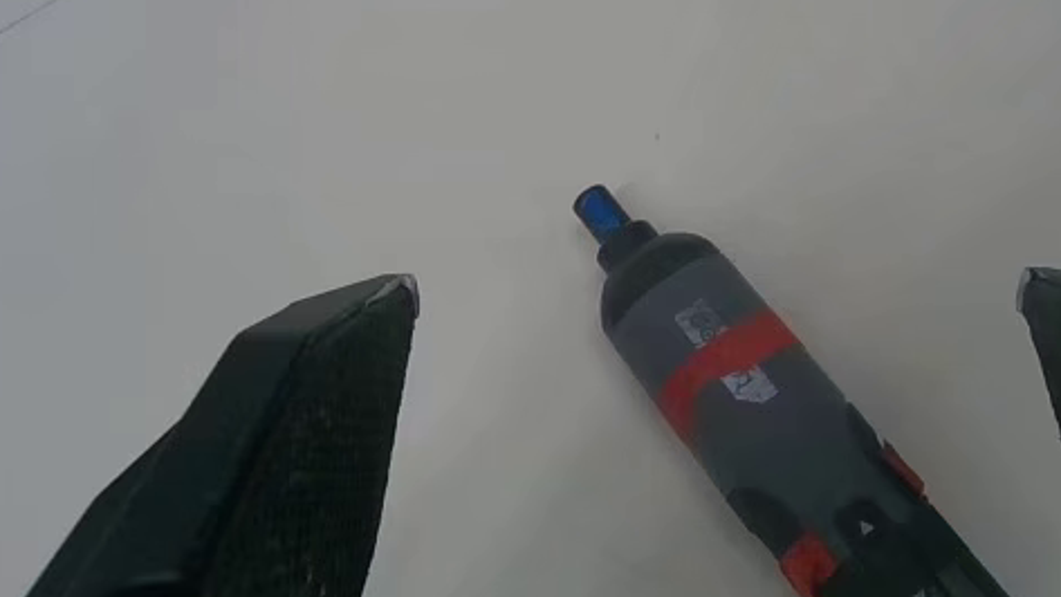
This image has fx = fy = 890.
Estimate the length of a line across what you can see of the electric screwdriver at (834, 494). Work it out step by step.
Real size ≈ 3.0 cm
Endpoints: (767, 548), (891, 449)
Size in the image = √((891 − 767)² + (548 − 449)²) = 159 px
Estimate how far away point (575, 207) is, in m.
0.206
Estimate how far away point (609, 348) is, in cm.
20.1
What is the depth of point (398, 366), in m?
0.097
